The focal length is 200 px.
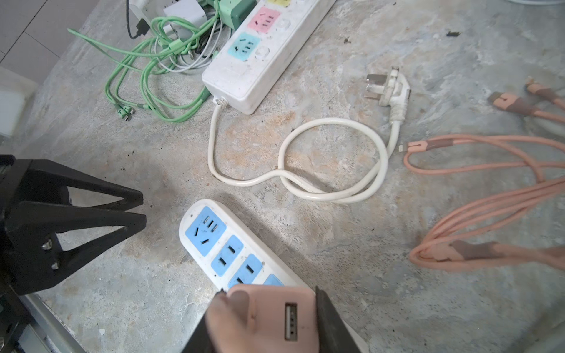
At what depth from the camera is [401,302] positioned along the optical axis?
6.27 inches

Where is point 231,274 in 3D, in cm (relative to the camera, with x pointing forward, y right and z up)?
(17.3, -3.6, -6.8)

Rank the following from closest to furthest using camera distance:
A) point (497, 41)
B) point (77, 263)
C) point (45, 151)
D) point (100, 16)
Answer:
point (77, 263) < point (497, 41) < point (45, 151) < point (100, 16)

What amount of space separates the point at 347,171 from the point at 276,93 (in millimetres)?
130

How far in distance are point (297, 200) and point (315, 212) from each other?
0.021m

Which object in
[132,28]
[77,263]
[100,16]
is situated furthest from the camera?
[100,16]

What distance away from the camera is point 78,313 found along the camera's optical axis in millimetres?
239

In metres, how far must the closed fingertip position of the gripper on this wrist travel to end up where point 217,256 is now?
0.099

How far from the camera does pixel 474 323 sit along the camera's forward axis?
0.474 feet

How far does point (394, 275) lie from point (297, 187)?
10.9 cm

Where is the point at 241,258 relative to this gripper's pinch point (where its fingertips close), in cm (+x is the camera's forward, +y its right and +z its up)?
(8.0, -2.6, -0.6)

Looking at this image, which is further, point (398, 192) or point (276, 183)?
point (276, 183)

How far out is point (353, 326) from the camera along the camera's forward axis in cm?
16.3

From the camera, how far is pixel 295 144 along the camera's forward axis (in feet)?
0.734

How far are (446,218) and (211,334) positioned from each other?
0.194m

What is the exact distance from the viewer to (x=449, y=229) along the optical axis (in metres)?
0.162

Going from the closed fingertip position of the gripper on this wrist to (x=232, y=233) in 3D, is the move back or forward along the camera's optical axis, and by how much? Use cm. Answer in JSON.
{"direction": "forward", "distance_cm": 8.9}

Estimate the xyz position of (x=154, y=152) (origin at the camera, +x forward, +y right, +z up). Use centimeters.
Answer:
(27.9, -16.6, 5.0)

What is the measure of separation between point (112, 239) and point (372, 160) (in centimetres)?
25.1

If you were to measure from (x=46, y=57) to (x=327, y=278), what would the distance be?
74.0 cm

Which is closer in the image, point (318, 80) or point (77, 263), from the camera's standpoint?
point (77, 263)

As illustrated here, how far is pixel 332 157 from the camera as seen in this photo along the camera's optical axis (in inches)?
8.19

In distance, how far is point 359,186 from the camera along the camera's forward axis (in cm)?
17.9

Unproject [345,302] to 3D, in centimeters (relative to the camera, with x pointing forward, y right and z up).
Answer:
(16.9, 6.3, -9.0)

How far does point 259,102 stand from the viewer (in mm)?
244

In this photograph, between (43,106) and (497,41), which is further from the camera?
(43,106)

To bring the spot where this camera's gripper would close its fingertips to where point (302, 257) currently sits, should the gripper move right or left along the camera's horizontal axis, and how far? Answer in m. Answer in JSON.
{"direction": "right", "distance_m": 0.030}
